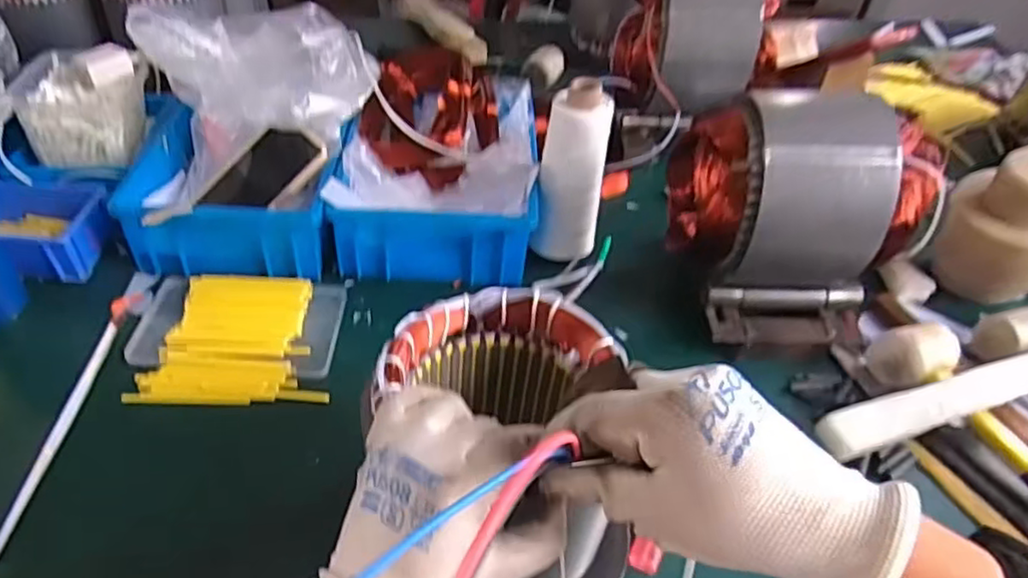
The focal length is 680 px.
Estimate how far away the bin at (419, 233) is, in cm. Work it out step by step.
Edges: (431, 44), (431, 281)
True size: about 25.9 cm
Apparent size = 281 - 44 = 237 px
Distance = focal length * true size / apparent size = 680 * 25.9 / 237 = 74.3 cm
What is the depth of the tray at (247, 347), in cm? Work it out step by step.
Edges: (121, 397), (329, 397)
True size: about 19.4 cm
Apparent size = 329 - 121 = 208 px
Distance = focal length * true size / apparent size = 680 * 19.4 / 208 = 63.4 cm
